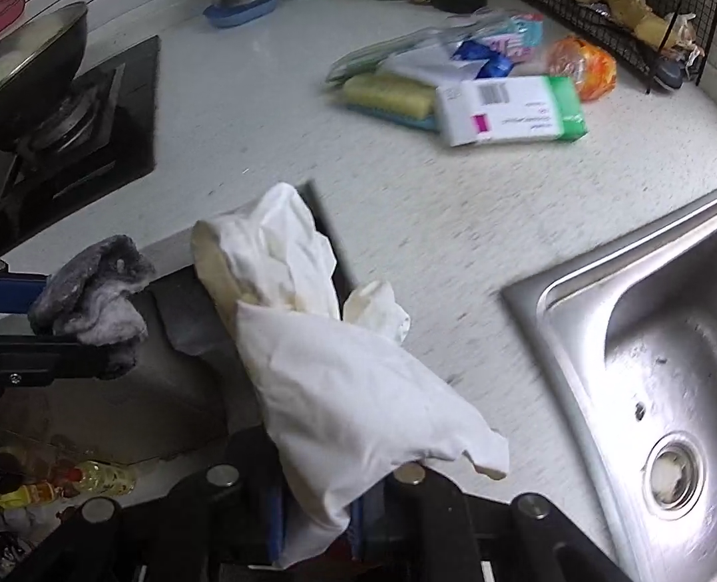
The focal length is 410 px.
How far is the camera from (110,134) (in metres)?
0.388

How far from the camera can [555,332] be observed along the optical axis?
230 millimetres

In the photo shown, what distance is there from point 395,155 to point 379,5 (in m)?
0.342

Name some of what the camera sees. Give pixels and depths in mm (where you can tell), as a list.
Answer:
- steel sink (709, 370)
- crumpled whitish wad (343, 390)
- pan (10, 84): 248 mm

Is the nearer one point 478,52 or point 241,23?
point 478,52

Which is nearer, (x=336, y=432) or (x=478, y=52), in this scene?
(x=336, y=432)

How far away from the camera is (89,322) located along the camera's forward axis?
12.1 cm

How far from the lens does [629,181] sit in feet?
0.930

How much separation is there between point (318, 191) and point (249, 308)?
0.761ft

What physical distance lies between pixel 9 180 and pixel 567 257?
644 millimetres

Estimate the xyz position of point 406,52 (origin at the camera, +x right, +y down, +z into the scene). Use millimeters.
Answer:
(47, -206, 306)

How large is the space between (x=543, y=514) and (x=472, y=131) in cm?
29.0

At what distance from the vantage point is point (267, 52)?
432mm

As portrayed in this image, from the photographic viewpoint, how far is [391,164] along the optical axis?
311 millimetres

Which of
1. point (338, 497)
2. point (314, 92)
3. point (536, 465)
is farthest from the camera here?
point (314, 92)

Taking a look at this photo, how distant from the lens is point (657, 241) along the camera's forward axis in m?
0.254

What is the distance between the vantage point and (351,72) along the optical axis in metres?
0.351

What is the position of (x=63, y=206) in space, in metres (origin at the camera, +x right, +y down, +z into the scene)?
(-0.311, -0.092, 0.340)
